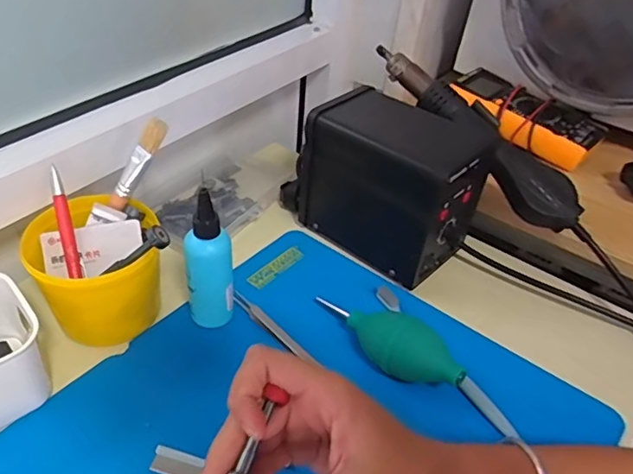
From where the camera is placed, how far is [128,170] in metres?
0.45

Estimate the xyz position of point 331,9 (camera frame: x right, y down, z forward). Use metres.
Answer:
(0.017, -0.285, 0.688)

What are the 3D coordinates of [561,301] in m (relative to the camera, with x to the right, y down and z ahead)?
(0.232, 0.063, 0.531)

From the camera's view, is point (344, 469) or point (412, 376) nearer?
point (344, 469)

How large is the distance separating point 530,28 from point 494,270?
301mm

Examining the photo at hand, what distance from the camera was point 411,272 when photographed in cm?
52.0

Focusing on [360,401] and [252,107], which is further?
[252,107]

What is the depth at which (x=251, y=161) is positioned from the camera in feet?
2.22

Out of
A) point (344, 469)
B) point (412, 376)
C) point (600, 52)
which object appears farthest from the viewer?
point (600, 52)

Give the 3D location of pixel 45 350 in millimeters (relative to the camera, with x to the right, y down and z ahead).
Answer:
(-234, 99, 437)

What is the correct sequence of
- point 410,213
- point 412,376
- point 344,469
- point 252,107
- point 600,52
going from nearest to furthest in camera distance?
1. point 344,469
2. point 412,376
3. point 410,213
4. point 600,52
5. point 252,107

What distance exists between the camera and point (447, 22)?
2.426 ft

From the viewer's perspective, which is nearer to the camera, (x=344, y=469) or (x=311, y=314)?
(x=344, y=469)

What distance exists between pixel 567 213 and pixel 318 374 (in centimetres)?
34.2

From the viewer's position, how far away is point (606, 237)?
1.814ft

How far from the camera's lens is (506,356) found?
47.9 centimetres

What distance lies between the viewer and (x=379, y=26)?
70.7cm

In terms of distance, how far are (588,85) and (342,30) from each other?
0.988 ft

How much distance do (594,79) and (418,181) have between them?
0.33m

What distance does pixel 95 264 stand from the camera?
44.2 cm

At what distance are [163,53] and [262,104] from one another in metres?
0.20

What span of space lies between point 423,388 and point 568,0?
1.459 feet

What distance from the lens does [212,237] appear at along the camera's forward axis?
42.3cm
